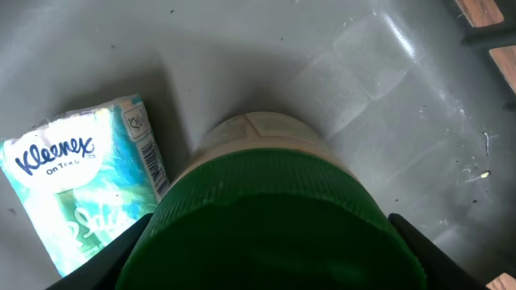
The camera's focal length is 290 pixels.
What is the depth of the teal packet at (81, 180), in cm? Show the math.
Physical span ≈ 5.4 cm
Endpoints: (27, 211), (154, 140)
Apparent span = √((154 - 27)² + (211 - 140)²) = 145 px
Depth = focal length × physical span / apparent span = 290 × 5.4 / 145 = 10.8 cm
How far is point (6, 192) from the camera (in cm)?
13.6
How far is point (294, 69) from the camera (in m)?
0.128
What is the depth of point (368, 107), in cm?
13.3
